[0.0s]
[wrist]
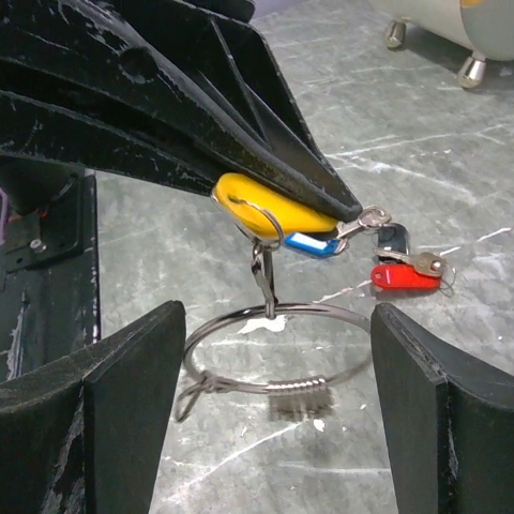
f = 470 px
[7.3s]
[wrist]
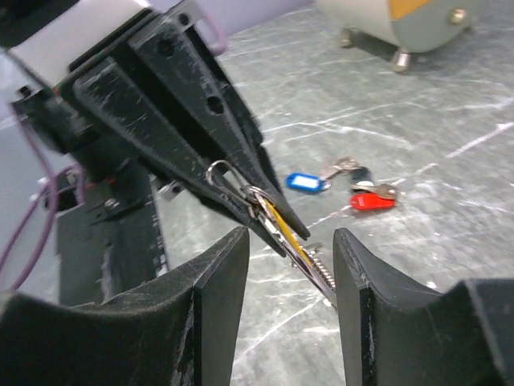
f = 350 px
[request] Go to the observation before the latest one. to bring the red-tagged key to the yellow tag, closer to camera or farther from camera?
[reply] closer
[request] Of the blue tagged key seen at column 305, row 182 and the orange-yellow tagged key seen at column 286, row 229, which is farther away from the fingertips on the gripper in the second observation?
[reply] the blue tagged key
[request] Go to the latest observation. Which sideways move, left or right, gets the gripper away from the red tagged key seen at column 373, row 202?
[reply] left
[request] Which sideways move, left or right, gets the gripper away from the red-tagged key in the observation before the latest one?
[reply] left
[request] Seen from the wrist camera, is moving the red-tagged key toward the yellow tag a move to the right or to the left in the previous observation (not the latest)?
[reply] left
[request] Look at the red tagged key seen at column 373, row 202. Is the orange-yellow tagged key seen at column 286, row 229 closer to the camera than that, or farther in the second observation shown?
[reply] closer
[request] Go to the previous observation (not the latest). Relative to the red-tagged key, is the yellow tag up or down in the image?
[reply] up
